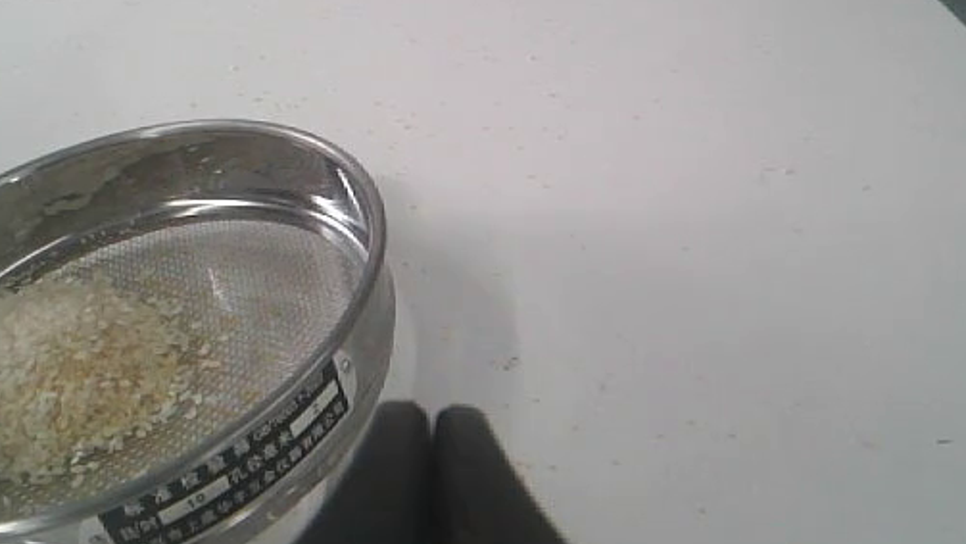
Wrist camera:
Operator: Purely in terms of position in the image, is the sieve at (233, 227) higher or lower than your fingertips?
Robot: higher
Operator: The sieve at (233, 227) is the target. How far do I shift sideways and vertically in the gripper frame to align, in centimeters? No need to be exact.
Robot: 8 cm to the left, 8 cm down
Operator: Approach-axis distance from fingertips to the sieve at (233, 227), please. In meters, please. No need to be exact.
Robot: 0.30 m
